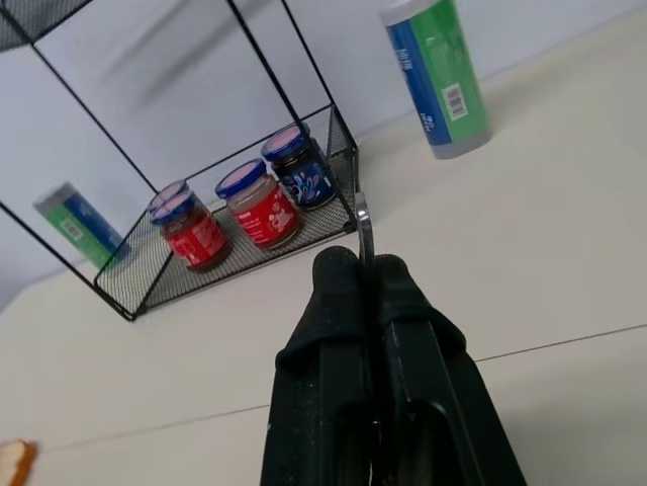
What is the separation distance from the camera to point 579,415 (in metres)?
0.17

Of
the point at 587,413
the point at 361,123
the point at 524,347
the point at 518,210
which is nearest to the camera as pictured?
the point at 587,413

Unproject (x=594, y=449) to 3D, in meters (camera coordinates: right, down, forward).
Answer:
(0.113, 0.084, 0.164)

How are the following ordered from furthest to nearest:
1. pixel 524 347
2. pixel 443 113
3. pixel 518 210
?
pixel 443 113, pixel 518 210, pixel 524 347

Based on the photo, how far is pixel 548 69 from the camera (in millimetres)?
429

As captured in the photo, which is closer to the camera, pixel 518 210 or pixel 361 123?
pixel 518 210

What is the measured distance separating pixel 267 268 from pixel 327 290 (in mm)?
328

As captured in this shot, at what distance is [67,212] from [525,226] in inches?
22.21

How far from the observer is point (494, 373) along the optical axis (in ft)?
0.68

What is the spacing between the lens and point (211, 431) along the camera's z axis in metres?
0.27

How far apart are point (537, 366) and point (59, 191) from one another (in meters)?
0.60

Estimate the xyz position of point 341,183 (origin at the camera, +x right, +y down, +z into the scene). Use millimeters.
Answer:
(24, -69, 452)

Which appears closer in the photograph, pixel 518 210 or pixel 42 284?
pixel 518 210

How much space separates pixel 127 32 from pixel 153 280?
31.2 cm

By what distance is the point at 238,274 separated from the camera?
42.1 cm

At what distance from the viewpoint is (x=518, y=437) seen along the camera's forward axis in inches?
7.11

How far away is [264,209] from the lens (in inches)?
15.55

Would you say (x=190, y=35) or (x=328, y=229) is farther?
(x=190, y=35)

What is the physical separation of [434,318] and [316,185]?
1.199 ft

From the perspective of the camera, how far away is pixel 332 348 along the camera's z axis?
63 mm

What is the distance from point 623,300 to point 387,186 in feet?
0.79

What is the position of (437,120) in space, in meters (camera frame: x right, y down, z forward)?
(0.108, -0.114, 0.369)

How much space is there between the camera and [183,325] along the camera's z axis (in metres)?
0.40
